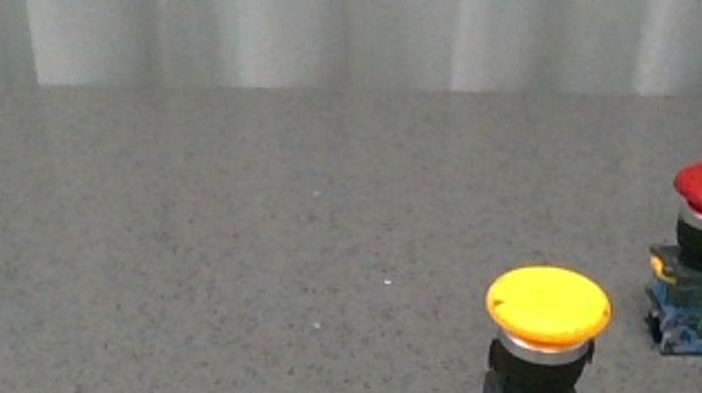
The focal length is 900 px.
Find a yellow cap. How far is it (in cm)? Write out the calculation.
Position in the image: (539, 304)
Edges: (488, 307), (609, 307)
Apparent size = 609 - 488 = 121 px
Real size ≈ 3.8 cm
Distance = focal length · real size / apparent size = 900 · 3.8 / 121 = 28.3 cm
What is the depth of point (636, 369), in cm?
37.5
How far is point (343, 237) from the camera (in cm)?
47.6
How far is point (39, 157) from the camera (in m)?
0.57
